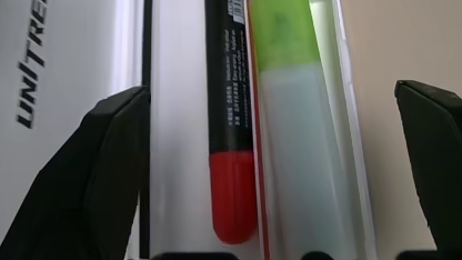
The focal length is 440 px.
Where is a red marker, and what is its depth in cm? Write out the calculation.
Location: (230, 103)
Endpoints: (208, 97), (249, 95)
Span in pixels = √((249 - 208)² + (97 - 95)²) = 41 px
True span ≈ 1.6 cm
Depth = focal length · true span / span in pixels = 440 · 1.6 / 41 = 17.2 cm
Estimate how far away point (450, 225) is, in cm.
9.0
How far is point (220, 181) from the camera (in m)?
0.161
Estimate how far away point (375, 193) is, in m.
0.163
